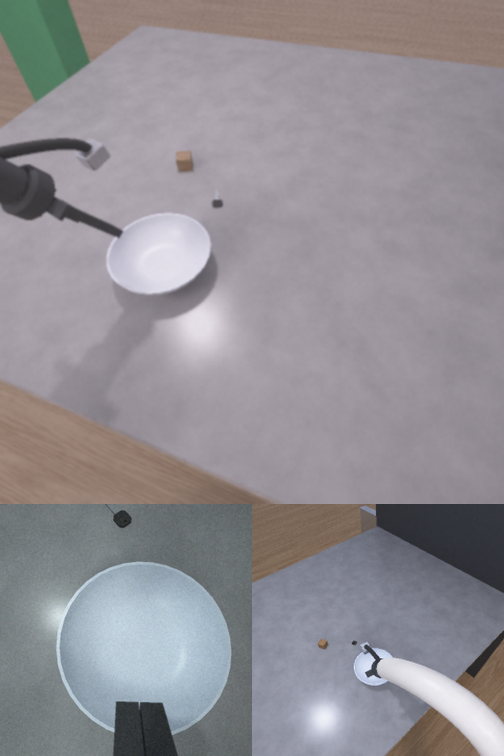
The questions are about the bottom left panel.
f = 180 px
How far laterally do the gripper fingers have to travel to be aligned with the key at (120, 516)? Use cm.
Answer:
About 1.3 cm left, I think.
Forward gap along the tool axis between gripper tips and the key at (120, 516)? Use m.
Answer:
0.202 m ahead.
